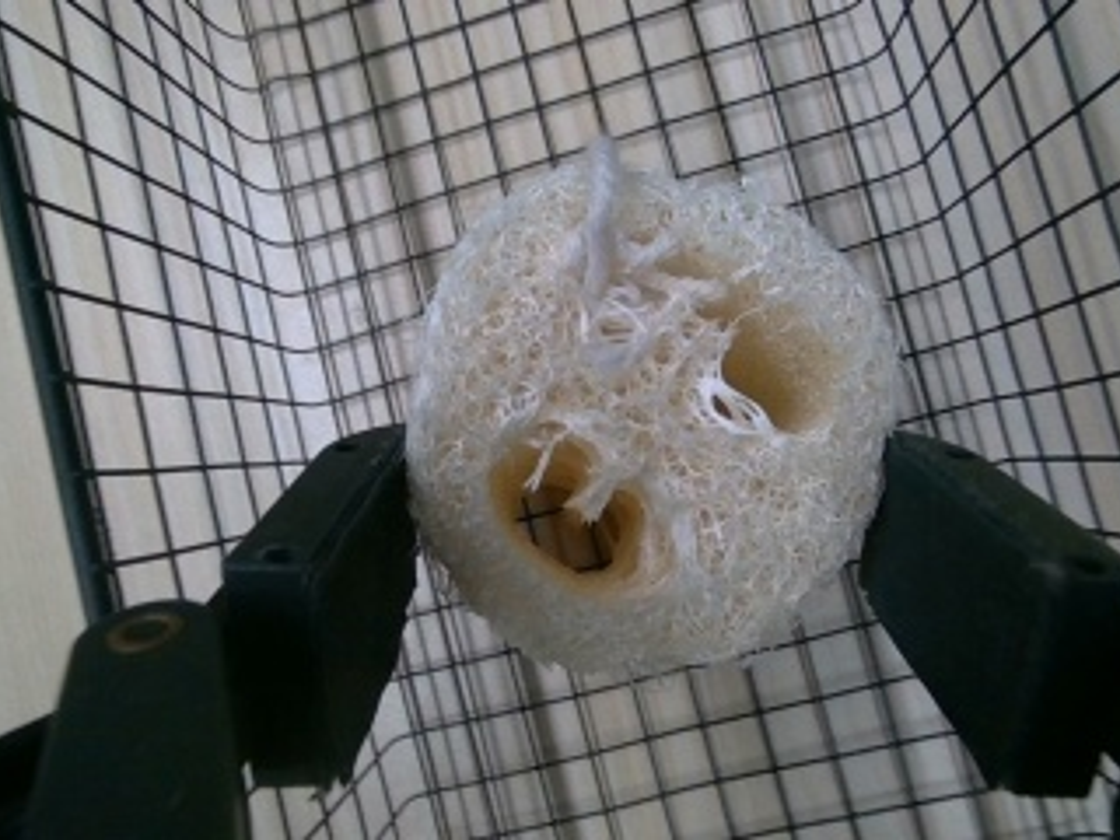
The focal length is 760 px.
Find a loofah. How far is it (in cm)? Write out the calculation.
Position in the image: (652, 418)
Opposite edges: (561, 659), (732, 185)
Span in the image = √((732 - 561)² + (659 - 185)²) = 504 px
Physical span ≈ 5.8 cm
Distance from the camera = focal length × physical span / span in the image = 760 × 5.8 / 504 = 8.7 cm
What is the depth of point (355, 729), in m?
0.077
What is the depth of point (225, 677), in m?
0.060
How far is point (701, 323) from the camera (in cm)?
8.6
